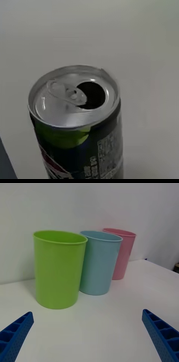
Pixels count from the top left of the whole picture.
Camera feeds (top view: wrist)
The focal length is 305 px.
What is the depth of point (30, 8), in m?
0.495
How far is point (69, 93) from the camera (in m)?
0.174
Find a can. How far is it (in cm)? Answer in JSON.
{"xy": [77, 140], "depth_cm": 15.8}
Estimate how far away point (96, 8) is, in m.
0.472
